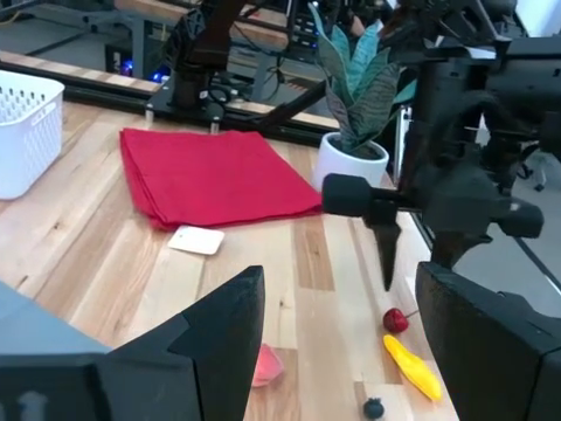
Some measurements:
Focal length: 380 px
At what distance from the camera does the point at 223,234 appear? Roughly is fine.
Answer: It's roughly 41 centimeters from the lens.
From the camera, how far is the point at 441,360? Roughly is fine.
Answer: It's 9 centimeters away.
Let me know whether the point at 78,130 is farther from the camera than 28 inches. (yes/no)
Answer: no
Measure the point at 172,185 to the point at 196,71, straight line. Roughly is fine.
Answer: Close to 26 centimeters.
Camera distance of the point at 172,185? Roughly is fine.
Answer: Its depth is about 47 centimeters.
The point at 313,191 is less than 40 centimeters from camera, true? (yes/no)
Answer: no
